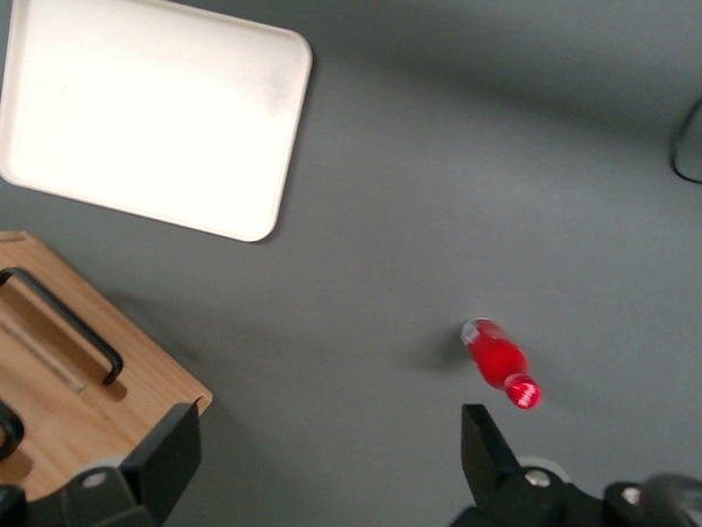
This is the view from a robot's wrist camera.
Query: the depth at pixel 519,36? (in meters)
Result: 0.542 meters
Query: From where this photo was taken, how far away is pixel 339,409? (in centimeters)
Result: 61.8 centimeters
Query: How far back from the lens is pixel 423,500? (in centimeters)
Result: 63.3 centimeters
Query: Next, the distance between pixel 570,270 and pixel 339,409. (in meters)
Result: 0.360 meters
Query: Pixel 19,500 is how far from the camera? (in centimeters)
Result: 10.1 centimeters
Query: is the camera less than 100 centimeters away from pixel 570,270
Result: yes
